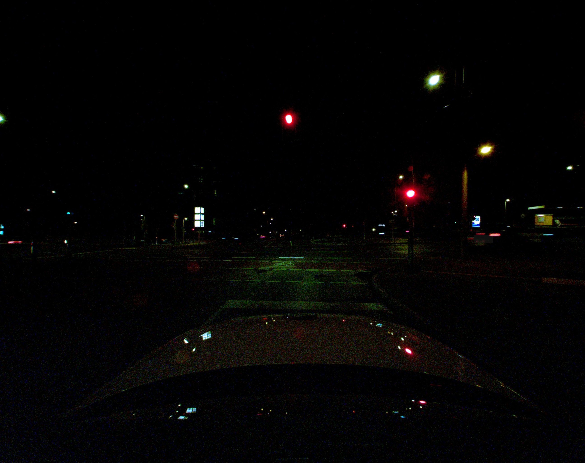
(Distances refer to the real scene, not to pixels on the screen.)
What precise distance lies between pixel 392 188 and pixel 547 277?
4596 centimetres

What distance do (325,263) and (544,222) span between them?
1587 inches

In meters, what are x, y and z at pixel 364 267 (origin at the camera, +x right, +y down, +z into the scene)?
(3.02, 1.64, 9.74)

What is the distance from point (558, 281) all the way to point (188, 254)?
18525mm

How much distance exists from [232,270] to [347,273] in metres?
4.57

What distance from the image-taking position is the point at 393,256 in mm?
13722

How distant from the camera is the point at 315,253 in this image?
50.8ft

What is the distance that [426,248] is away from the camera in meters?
17.9

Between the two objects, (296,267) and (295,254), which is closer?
(296,267)

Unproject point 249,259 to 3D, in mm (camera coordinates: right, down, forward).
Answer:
(-2755, 1665, 12762)

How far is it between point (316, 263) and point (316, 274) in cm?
292

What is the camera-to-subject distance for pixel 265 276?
7.77 m

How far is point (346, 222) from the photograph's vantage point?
50.8 meters

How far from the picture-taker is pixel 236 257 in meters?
13.6

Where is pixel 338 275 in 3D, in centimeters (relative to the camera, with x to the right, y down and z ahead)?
(153, 163, 805)

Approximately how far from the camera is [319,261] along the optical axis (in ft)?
38.1

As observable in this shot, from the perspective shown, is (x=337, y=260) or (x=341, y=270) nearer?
(x=341, y=270)

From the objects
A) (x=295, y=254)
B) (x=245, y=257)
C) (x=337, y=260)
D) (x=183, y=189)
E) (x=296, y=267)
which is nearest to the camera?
(x=296, y=267)

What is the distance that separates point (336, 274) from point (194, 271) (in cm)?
555

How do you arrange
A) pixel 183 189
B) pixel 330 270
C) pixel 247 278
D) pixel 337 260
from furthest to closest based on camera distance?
1. pixel 183 189
2. pixel 337 260
3. pixel 330 270
4. pixel 247 278

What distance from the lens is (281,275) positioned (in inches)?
309

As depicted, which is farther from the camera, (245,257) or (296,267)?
(245,257)

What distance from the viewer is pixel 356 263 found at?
35.8ft
